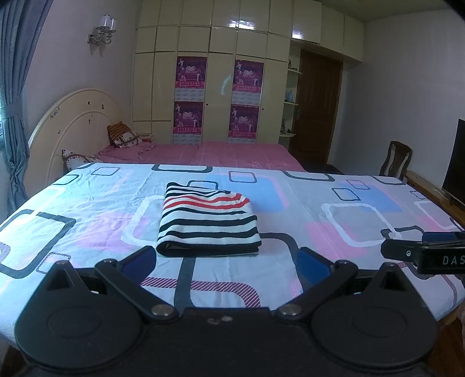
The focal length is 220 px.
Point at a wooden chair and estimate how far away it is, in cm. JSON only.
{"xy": [396, 158], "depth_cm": 195.6}
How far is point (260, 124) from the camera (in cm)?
270.8
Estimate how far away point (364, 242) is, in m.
0.477
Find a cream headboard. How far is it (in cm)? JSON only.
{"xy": [75, 127], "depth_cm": 121.1}
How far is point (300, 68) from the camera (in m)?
2.700
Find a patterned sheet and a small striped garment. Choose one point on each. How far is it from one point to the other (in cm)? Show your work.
Patterned sheet: pixel (87, 214), depth ≈ 47.0 cm
Small striped garment: pixel (207, 221), depth ≈ 43.9 cm
Offset in the image plane ≈ 31.7 cm
Depth offset = 47.0 − 43.9 = 3.1 cm
Distance = √(offset in the image plane² + depth offset²) = √(31.7² + 3.1²) = 31.9 cm
